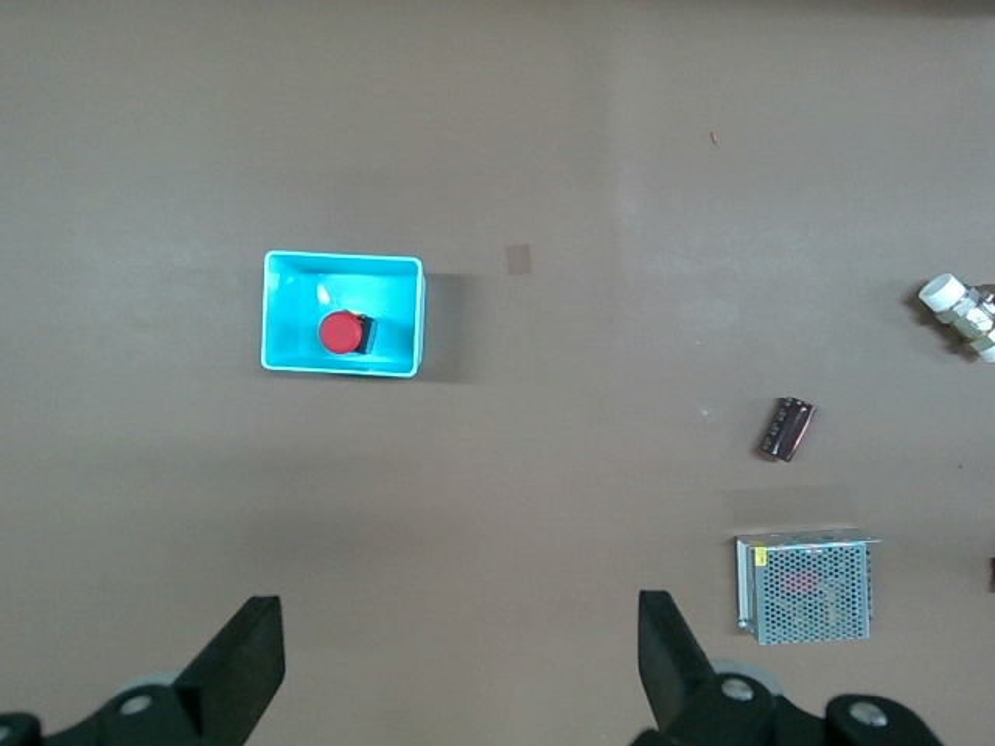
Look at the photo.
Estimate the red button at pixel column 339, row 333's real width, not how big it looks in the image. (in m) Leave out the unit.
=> 0.037
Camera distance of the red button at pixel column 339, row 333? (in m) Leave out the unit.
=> 0.536
